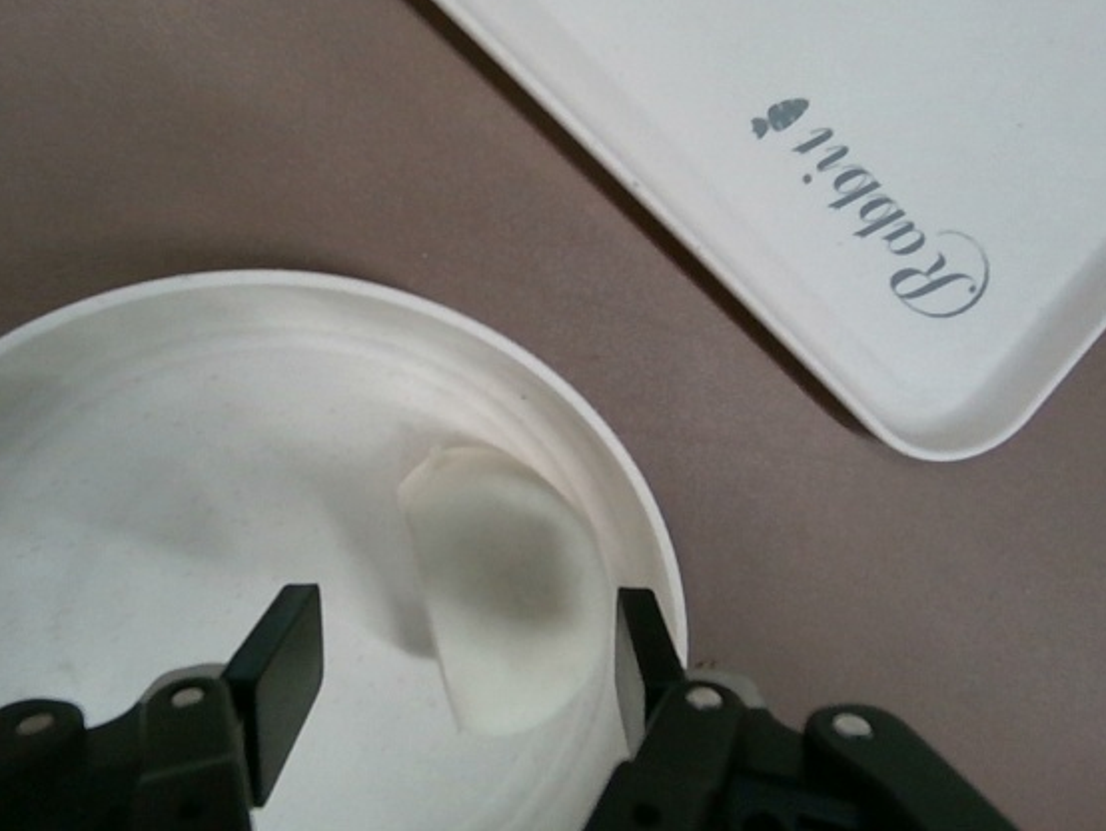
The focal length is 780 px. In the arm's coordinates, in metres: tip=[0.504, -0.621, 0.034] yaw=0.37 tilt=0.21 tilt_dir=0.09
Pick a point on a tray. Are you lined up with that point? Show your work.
Tray: at (865, 82)
Where the gripper would land: (464, 643)
Offset right in the image ~ 0.115 m
Offset up in the image ~ 0.126 m
Image right, in the arm's axes = (cos(yaw), sin(yaw)) = (cos(0.37), sin(0.37)) = (0.932, 0.362)
Image up, in the arm's axes = (-sin(yaw), cos(yaw)) = (-0.362, 0.932)
Move = offset right * image right + offset up * image up = 0.115 * (0.932, 0.362) + 0.126 * (-0.362, 0.932) = (0.062, 0.159) m
Target = tip + move = (0.504, -0.621) + (0.062, 0.159) = (0.566, -0.462) m
Distance to move = sqrt(0.062**2 + 0.159**2) = 0.171 m
Lined up (within 0.02 m)? 0.171 >= 0.02, so no
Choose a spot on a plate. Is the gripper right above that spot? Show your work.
Plate: at (102, 492)
Where the gripper would land: (464, 643)
Offset right in the image ~ -0.079 m
Offset up in the image ~ 0.032 m
Image right, in the arm's axes = (cos(yaw), sin(yaw)) = (cos(0.37), sin(0.37)) = (0.932, 0.362)
Image up, in the arm's axes = (-sin(yaw), cos(yaw)) = (-0.362, 0.932)
Move = offset right * image right + offset up * image up = -0.079 * (0.932, 0.362) + 0.032 * (-0.362, 0.932) = (-0.085, 0.001) m
Target = tip + move = (0.504, -0.621) + (-0.085, 0.001) = (0.419, -0.620) m
Distance to move = sqrt((-0.085)**2 + 0.001**2) = 0.085 m
Lined up (within 0.02 m)? 0.085 >= 0.02, so no
